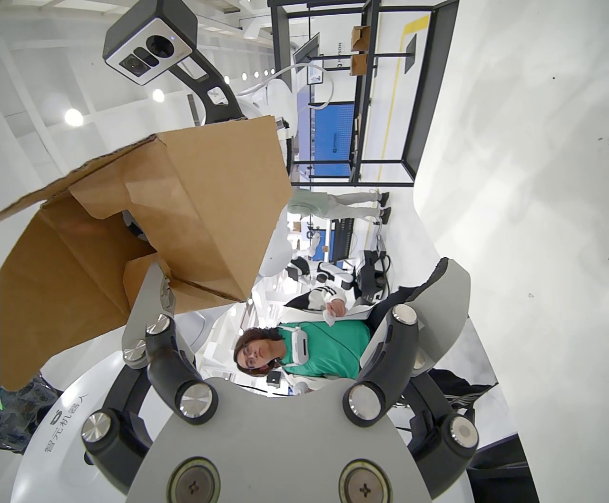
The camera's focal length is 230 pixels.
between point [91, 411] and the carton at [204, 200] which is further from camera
Point [91, 411] is more distant.
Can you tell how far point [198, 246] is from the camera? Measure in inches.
Somewhere near 4.5 in.
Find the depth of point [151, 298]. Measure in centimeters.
10.0 cm.
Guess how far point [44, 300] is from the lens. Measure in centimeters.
Estimated at 10.4 cm.
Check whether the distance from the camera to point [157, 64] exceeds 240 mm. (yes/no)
No.
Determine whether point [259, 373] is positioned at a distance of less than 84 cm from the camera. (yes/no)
No.
